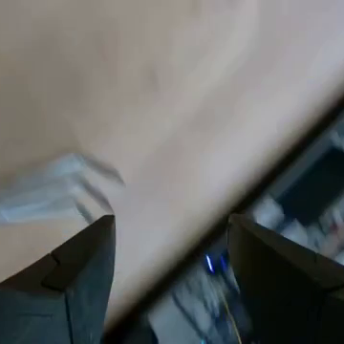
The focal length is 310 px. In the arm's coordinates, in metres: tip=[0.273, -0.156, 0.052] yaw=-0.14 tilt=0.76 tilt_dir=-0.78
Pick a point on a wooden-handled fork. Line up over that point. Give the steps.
Wooden-handled fork: at (14, 210)
Where the gripper would land: (84, 140)
Gap right in the picture ≈ -0.039 m
Gap up in the picture ≈ -0.023 m
Picture right, in the arm's axes = (cos(yaw), sin(yaw)) = (cos(-0.14), sin(-0.14)) = (0.990, -0.140)
Picture up, in the arm's axes = (-sin(yaw), cos(yaw)) = (0.140, 0.990)
Move = gap right × picture right + gap up × picture up = -0.039 × (0.990, -0.140) + (-0.023) × (0.140, 0.990) = (-0.042, -0.017) m
New position = tip + move = (0.273, -0.156) + (-0.042, -0.017) = (0.231, -0.173) m
Distance to move = √((-0.042)² + (-0.017)²) = 0.045 m
Lined up to begin with (within 0.02 m)? 0.045 ≥ 0.02, so no
